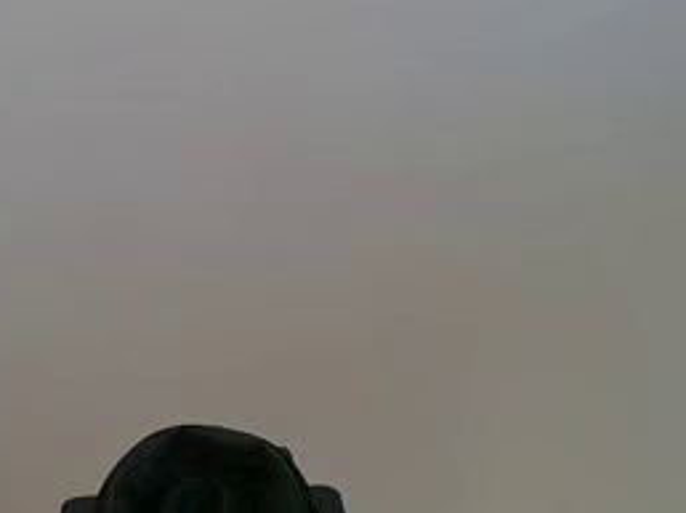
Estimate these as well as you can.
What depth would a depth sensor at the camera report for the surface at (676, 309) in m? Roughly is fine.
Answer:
0.45 m
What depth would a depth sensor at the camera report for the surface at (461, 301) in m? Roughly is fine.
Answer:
0.46 m
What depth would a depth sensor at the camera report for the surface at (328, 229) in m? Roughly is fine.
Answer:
0.45 m
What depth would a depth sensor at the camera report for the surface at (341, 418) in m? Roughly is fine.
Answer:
0.48 m
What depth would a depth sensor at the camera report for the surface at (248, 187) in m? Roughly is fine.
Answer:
0.45 m
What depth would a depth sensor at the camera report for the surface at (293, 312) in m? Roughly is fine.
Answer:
0.47 m
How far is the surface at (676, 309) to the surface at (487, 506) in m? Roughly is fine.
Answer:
0.12 m
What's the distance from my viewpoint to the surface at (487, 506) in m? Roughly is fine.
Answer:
0.49 m
